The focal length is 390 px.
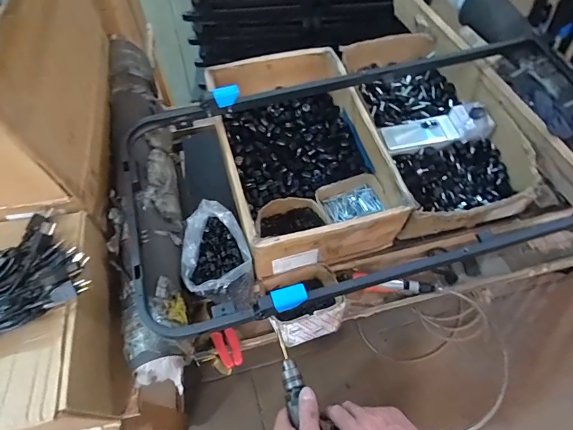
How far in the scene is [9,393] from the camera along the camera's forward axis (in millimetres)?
572

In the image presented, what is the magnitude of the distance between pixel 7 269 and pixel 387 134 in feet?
2.87

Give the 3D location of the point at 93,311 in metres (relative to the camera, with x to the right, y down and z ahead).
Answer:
(-0.337, 0.169, 0.682)

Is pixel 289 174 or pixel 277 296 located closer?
pixel 277 296

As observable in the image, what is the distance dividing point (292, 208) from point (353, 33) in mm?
1021

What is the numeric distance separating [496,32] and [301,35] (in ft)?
2.77

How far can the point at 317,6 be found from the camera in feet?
5.27

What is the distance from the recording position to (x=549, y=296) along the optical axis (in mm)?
1566

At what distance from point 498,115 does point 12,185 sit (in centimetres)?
107.6

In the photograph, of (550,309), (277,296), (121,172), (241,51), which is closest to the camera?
(277,296)

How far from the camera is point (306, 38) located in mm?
1716

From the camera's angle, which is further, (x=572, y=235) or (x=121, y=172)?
(x=572, y=235)

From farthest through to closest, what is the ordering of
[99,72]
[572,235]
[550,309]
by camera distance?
[550,309]
[572,235]
[99,72]

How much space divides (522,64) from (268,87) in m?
0.68

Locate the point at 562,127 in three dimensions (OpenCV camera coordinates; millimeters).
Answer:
(632, -200, 894)

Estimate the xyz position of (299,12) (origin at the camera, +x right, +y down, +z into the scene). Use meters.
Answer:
(0.056, -0.859, 1.654)

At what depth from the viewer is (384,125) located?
43.03 inches

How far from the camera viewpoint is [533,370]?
4.963ft

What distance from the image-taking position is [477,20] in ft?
3.73

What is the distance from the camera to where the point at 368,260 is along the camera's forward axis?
0.94m

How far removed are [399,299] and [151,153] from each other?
0.65 metres

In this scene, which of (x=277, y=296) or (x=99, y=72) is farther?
(x=99, y=72)

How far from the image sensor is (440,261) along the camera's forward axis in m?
0.71
